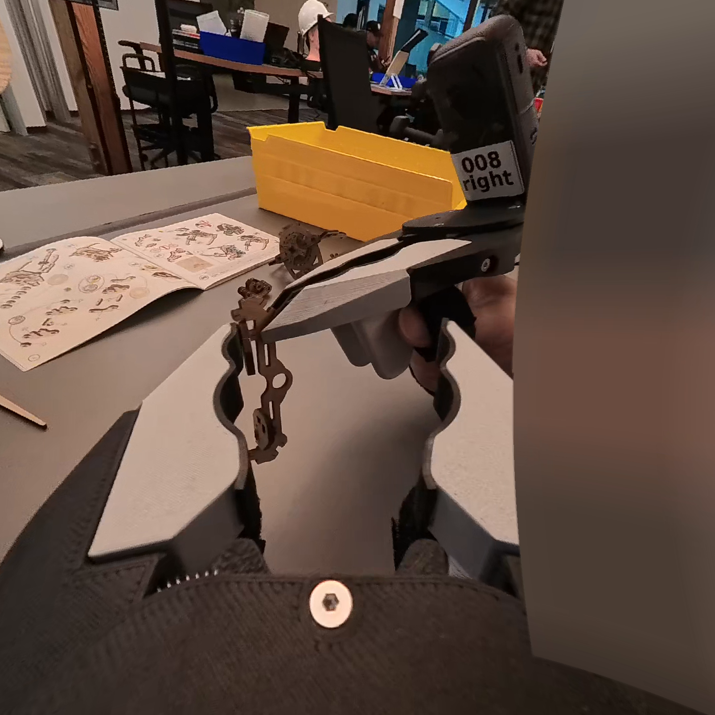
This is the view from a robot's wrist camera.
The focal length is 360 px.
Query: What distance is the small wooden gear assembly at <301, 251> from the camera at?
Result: Around 0.352 metres.
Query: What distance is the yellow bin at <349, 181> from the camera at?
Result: Around 0.450 metres.
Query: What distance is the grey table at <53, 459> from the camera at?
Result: Around 0.186 metres.
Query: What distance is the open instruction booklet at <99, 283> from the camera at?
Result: Around 0.296 metres.
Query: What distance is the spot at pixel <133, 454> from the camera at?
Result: Around 0.076 metres.
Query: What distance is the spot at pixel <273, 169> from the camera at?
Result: Around 0.483 metres.
